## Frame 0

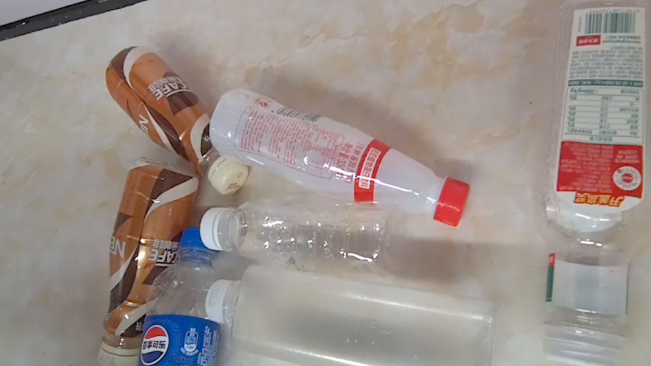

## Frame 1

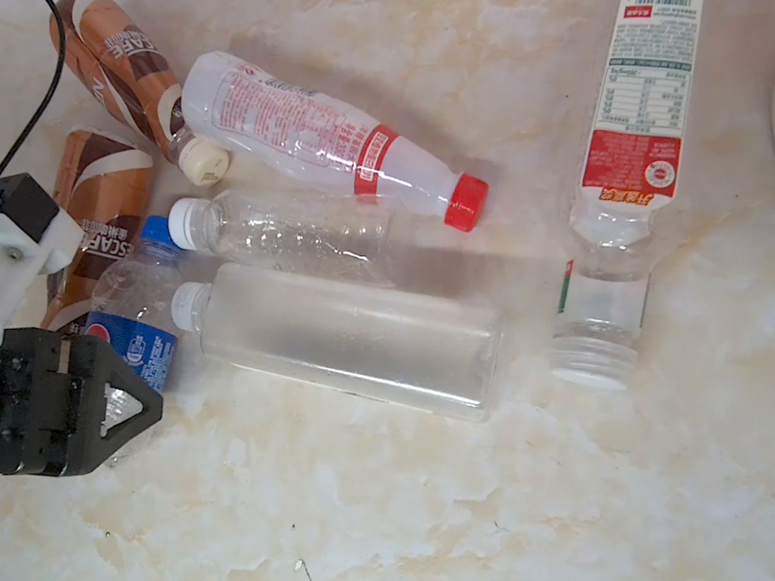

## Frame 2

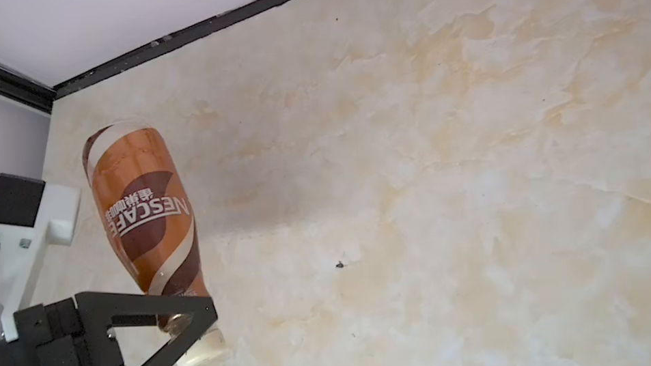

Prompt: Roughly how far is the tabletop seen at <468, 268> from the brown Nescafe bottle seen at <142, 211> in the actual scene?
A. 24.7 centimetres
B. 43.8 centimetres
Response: A

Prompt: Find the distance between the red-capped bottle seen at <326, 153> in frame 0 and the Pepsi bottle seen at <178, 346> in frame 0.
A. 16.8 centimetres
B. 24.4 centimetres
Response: A

